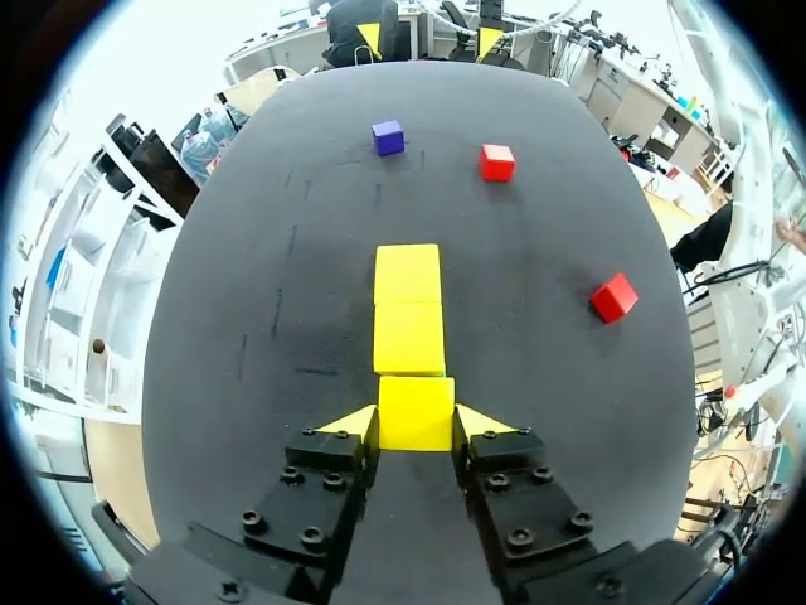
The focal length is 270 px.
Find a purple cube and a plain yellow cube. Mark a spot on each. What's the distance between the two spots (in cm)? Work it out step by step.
Purple cube: at (387, 132), depth ≈ 24.8 cm
Plain yellow cube: at (407, 270), depth ≈ 12.4 cm
Offset across the image ≈ 17.9 cm
Depth offset = 24.8 − 12.4 = 12.4 cm
Distance = √(offset across the image² + depth offset²) = √(17.9² + 12.4²) = 21.8 cm
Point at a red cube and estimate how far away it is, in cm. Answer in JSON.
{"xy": [613, 299], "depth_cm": 18.1}
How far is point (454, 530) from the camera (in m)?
0.152
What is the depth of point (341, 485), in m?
0.062
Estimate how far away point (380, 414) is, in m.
0.098
